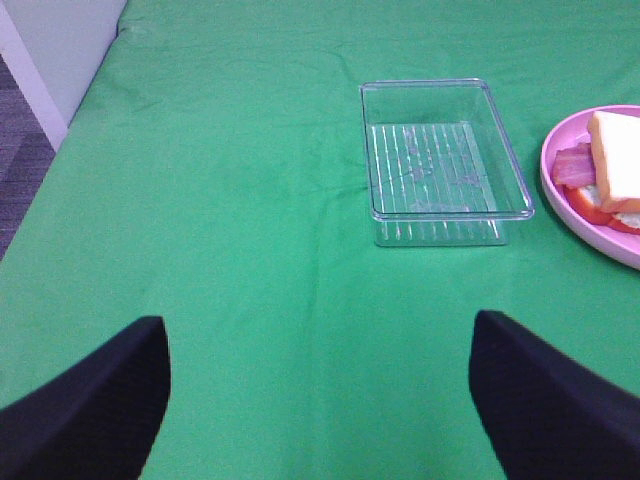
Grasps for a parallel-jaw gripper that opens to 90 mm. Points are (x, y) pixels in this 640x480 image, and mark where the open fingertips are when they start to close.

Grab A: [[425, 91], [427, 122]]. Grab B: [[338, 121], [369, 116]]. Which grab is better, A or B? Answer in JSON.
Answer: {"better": "A", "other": "off_balance"}

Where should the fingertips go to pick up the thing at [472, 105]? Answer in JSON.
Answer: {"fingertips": [[473, 158], [520, 159]]}

